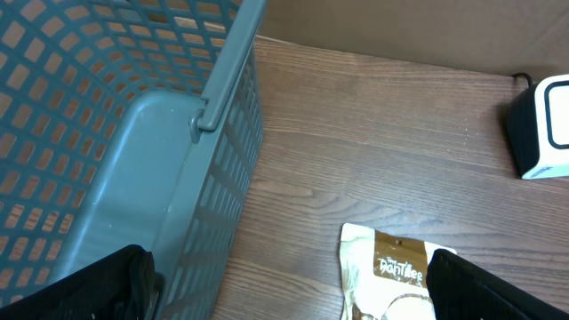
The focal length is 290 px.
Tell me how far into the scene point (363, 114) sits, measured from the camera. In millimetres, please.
I'd say 465 mm.

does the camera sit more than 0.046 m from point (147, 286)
Yep

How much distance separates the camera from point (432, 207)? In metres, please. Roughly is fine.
The camera is 0.41 m from point (432, 207).

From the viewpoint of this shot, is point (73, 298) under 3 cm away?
Nope

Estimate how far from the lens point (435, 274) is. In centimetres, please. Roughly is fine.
The depth is 9 cm.

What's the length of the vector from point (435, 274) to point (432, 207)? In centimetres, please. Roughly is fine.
About 36 cm, straight-line.

